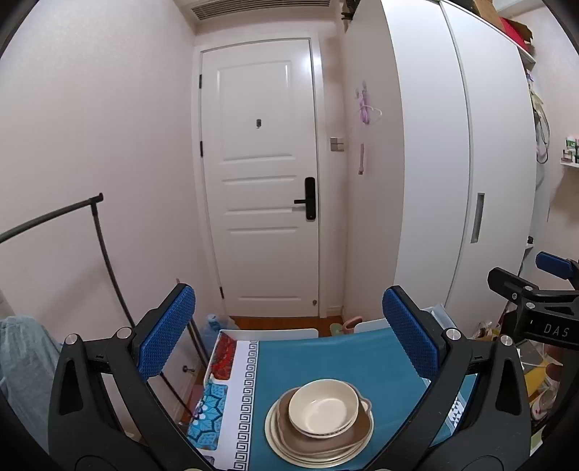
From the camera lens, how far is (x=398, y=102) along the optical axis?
49.9 centimetres

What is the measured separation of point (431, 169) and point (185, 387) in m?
1.44

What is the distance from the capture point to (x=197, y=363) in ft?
3.47

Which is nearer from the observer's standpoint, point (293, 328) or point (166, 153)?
point (166, 153)

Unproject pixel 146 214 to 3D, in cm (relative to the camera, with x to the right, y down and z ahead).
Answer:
(-55.5, -5.1, 77.5)

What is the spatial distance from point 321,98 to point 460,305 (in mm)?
1260

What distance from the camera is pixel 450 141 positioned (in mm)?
498

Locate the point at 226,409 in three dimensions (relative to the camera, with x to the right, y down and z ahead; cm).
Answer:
(-10.8, 34.8, 30.8)

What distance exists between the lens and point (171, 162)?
95.5 centimetres

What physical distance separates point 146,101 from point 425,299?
1346mm

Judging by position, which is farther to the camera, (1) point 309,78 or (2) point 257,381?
(1) point 309,78

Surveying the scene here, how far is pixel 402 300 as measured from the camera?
91mm

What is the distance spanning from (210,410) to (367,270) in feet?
2.68

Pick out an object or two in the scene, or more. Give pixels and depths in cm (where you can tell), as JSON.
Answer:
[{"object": "cream bowl", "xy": [322, 405]}, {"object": "teal tablecloth", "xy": [326, 358], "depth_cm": 43.4}]

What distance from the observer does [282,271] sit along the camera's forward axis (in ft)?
4.57

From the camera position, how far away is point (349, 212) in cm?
122.2

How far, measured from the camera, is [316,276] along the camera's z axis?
4.578 ft

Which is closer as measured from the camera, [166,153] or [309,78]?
[166,153]
